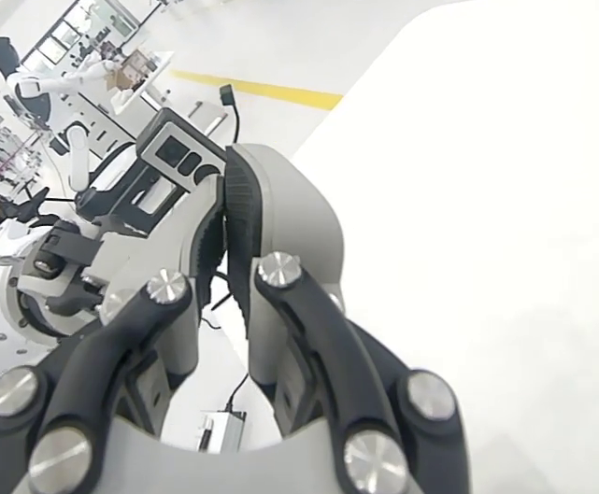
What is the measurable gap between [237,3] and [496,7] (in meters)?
4.483

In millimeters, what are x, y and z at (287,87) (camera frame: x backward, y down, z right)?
(-2409, -972, -81)

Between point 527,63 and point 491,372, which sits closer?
point 491,372

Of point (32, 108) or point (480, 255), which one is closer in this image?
point (480, 255)

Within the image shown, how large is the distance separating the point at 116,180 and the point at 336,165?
7.659 feet

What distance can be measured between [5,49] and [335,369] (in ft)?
10.193

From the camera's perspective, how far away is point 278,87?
97.95 inches

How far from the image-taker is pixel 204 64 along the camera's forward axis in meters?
3.694

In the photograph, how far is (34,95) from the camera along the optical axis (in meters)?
2.183

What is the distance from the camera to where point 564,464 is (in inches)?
12.16

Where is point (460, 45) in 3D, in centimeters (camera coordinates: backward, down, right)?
(-57.3, -28.0, 21.6)

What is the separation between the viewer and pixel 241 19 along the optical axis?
3.816 meters

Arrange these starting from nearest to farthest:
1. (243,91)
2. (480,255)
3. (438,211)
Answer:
(480,255), (438,211), (243,91)

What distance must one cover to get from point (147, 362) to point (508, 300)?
1.130ft

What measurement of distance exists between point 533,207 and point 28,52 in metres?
6.527

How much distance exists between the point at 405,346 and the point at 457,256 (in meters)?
0.095

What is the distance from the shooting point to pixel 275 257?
92 mm

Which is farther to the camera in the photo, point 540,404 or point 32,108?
point 32,108

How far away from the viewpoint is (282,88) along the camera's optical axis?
2457mm

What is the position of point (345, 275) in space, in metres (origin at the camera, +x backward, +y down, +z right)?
(-0.478, 0.025, 0.044)

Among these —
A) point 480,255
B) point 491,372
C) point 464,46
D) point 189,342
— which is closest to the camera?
point 189,342

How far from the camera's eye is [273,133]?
2.232 m

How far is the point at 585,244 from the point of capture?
1.184ft
